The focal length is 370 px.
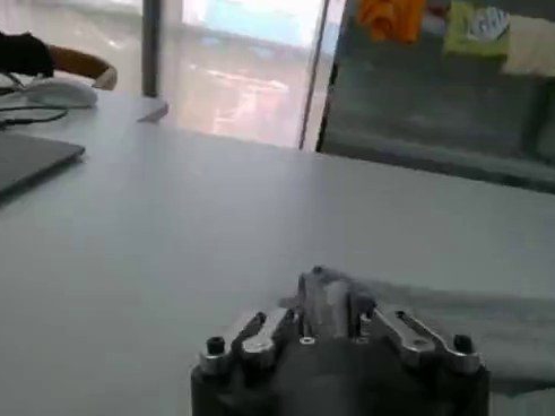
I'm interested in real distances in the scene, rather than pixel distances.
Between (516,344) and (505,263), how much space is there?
139 mm

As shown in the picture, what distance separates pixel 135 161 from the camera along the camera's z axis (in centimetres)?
45.0

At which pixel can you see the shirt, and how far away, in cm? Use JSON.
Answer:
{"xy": [553, 334], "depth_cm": 25.9}

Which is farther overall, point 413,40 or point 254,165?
point 413,40

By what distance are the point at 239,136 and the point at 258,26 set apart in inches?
18.73

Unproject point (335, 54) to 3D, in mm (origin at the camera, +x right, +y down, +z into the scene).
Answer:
(153, -403, 976)

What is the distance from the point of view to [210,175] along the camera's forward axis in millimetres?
449

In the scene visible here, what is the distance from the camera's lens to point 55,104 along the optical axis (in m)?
0.617

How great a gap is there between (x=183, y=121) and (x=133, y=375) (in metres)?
1.692

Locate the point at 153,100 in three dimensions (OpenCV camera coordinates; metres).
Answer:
(-0.248, -0.217, 0.770)

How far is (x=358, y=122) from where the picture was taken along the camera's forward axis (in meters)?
1.317

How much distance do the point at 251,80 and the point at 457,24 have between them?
35.40 inches

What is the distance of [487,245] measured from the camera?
392 mm

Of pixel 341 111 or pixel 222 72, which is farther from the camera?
pixel 222 72

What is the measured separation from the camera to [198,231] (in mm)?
322

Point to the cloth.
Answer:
(332, 293)

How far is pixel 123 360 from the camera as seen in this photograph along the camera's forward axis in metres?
0.191

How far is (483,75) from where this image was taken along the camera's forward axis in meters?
1.429
